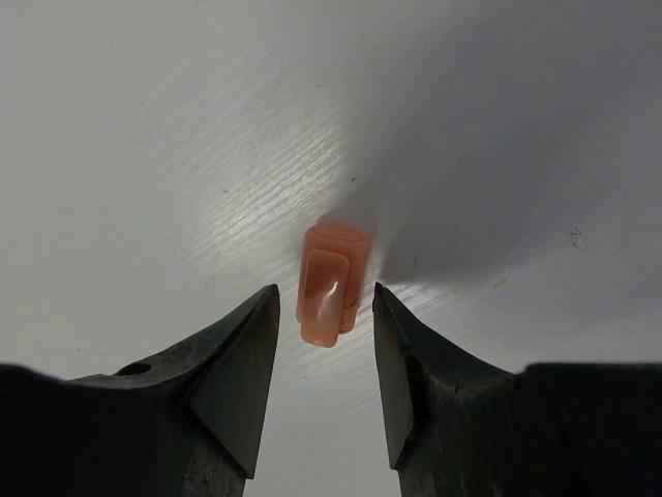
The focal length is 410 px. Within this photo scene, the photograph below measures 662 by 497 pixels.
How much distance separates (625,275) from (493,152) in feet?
0.204

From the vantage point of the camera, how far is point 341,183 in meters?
0.144

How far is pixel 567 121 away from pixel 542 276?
53 mm

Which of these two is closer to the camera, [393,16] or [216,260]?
[393,16]

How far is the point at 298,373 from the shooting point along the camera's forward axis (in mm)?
187

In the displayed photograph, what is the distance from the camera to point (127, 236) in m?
0.176

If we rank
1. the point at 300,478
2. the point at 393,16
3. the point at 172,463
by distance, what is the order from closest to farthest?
the point at 172,463 → the point at 393,16 → the point at 300,478

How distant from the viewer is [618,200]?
126 mm

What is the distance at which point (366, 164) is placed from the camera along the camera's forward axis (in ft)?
0.456

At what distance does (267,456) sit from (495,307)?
14.9 centimetres

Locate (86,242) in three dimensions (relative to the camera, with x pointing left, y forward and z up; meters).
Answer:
(0.115, 0.182, 0.002)

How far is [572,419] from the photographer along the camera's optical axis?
0.031 meters

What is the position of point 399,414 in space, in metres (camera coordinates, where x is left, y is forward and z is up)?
(-0.013, 0.085, -0.035)

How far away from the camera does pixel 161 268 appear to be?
0.588 ft

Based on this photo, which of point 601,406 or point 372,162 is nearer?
point 601,406

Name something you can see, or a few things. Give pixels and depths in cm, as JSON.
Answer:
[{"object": "short solid-orange plastic cap", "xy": [331, 271], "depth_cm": 14.5}]

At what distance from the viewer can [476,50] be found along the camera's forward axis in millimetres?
117

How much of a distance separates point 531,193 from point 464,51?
4.9 centimetres
